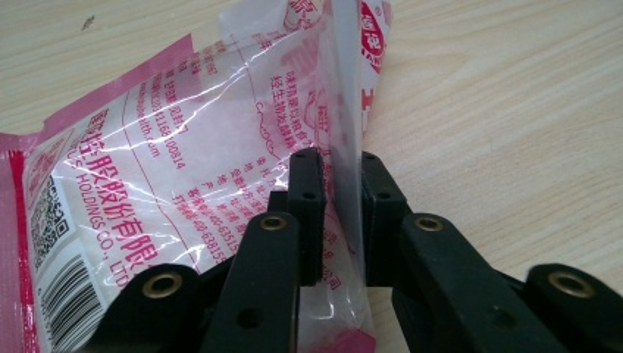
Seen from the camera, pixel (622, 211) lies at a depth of 10.9 centimeters.
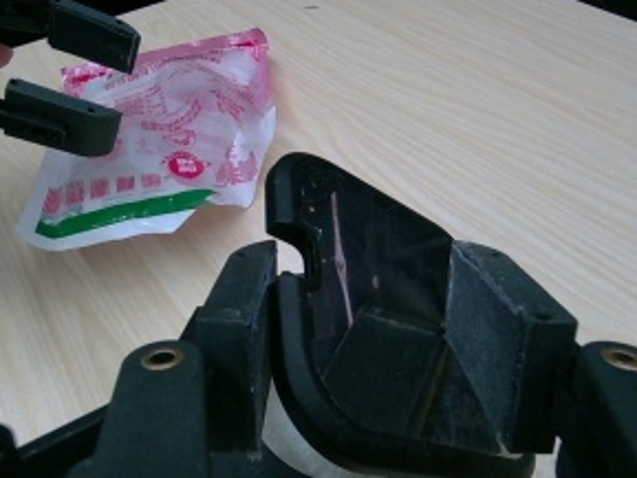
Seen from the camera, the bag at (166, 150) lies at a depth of 27.1 centimeters.
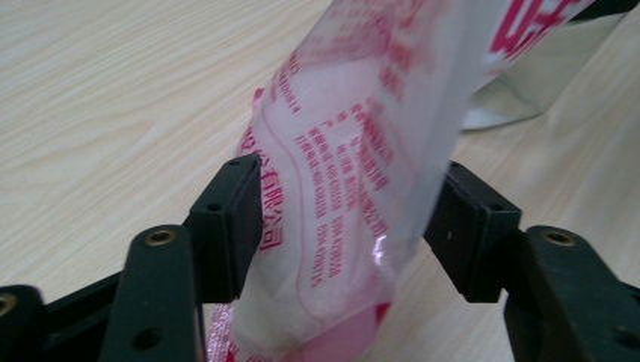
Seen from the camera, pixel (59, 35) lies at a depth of 23.2 centimeters.
